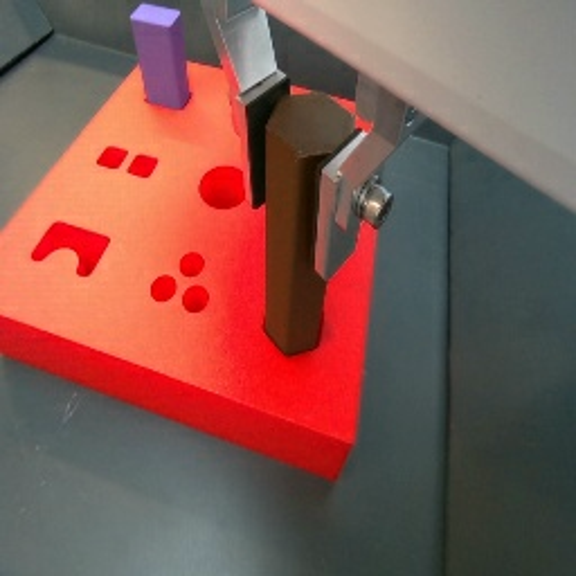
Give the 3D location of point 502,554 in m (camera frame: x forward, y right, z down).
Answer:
(0.169, 0.108, 0.097)

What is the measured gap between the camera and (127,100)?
11.53 inches

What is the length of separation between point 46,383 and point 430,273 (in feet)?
0.948

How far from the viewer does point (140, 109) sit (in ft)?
0.944

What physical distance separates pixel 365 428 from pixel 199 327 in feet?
0.380

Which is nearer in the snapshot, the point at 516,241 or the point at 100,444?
the point at 100,444

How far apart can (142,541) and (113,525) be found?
0.018 m

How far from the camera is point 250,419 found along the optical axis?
0.611 ft

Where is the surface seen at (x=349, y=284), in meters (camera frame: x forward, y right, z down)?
(0.215, 0.042, -0.001)

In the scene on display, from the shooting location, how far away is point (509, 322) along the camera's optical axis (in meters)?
0.224

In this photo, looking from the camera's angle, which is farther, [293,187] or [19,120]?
[19,120]

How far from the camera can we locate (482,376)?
0.724 feet

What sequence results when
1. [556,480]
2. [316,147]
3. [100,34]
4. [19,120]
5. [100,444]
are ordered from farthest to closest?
[100,34] > [19,120] > [100,444] > [556,480] > [316,147]

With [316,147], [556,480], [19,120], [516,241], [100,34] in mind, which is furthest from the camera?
[100,34]

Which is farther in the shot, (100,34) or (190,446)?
(100,34)

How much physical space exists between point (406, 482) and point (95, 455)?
18.6 centimetres

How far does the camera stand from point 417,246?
0.991 feet

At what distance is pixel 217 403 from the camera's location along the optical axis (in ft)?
0.608

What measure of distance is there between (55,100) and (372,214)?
15.64 inches

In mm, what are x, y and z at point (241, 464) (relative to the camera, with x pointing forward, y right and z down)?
(210, -24, 80)

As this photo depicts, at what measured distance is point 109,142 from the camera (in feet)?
0.871

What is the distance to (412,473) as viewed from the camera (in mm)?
213

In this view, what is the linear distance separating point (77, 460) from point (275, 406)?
126 millimetres
